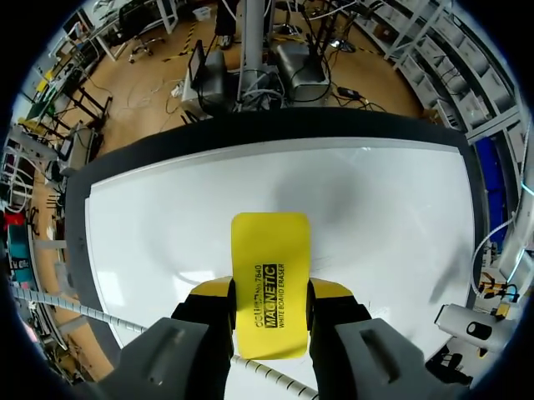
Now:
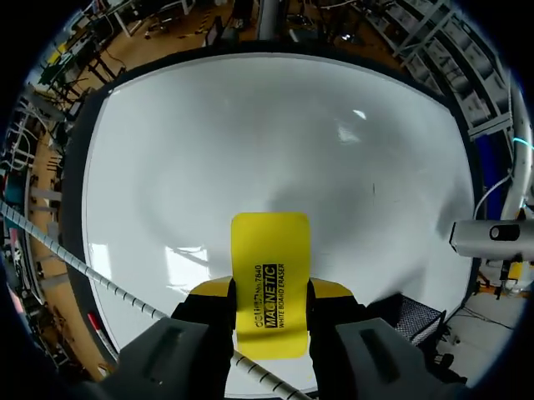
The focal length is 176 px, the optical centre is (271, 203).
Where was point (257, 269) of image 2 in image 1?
moved
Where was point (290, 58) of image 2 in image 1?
[287, 153]
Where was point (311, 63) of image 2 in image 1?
[314, 157]
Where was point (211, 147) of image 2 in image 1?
hidden
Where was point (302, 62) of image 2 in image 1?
[303, 159]
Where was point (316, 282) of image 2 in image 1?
on the gripper
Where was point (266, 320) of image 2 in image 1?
moved
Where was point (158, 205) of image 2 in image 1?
hidden
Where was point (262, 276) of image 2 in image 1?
moved
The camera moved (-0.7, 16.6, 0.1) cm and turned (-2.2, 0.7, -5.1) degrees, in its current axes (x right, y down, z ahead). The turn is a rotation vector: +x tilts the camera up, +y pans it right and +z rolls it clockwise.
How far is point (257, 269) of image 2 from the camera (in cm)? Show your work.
In image 1: it moved, so can't triangulate
Depth ~ 9.7 cm
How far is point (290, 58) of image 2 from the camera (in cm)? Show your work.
In image 1: (287, 153)
Lens distortion: too large to triangulate
Depth ~ 21.1 cm
